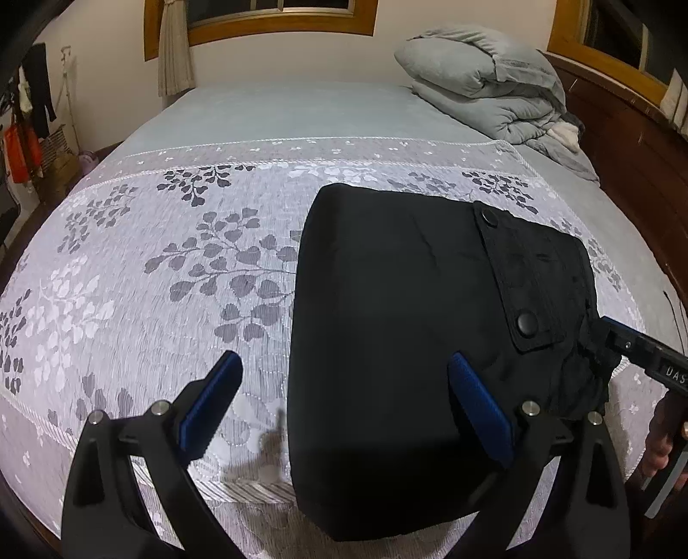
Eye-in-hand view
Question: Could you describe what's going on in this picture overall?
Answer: A gripper with dark fingers and blue pads is positioned over a bed, with a folded black item in front of it. The room has pale walls and wood-framed windows, and some things hang at the left. A hand is partly visible at the right edge.

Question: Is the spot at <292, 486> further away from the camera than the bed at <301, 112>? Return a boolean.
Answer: False

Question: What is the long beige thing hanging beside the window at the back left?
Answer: It looks like a curtain.

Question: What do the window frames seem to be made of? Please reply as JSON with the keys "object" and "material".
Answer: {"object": "window frames", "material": "wood"}

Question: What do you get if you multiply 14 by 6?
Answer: Multiplying 14 by 6 gives 84.

